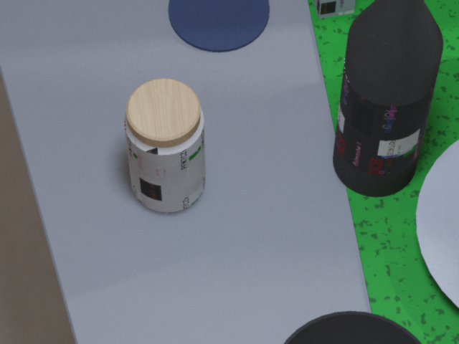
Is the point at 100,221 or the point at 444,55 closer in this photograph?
the point at 100,221

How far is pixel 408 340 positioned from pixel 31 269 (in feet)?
3.295

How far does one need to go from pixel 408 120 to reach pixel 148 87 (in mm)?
216

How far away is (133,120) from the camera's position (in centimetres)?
117.1

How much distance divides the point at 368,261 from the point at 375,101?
0.167 metres

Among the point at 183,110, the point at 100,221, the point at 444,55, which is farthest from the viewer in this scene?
the point at 444,55

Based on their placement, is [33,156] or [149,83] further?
[33,156]

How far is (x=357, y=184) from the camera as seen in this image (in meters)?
1.264

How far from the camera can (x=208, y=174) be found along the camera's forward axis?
1290mm

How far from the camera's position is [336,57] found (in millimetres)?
1350

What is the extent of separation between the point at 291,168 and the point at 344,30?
0.161 meters

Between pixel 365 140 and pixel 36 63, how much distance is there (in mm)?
341

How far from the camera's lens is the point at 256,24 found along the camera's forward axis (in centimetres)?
136.8

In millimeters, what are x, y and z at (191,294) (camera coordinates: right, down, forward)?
(-32, 105, 1230)

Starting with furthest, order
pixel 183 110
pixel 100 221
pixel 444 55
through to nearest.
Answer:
pixel 444 55, pixel 100 221, pixel 183 110

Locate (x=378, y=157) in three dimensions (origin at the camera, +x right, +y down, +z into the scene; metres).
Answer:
(0.126, -0.012, 1.215)

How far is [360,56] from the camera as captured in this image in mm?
1117

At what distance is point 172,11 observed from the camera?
1.376 meters

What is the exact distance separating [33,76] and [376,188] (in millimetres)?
340

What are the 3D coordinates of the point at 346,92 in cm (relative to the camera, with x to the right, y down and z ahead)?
(9.6, -6.5, 117.2)

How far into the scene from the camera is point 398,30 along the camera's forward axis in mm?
1087

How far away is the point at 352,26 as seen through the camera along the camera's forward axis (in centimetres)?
113.2
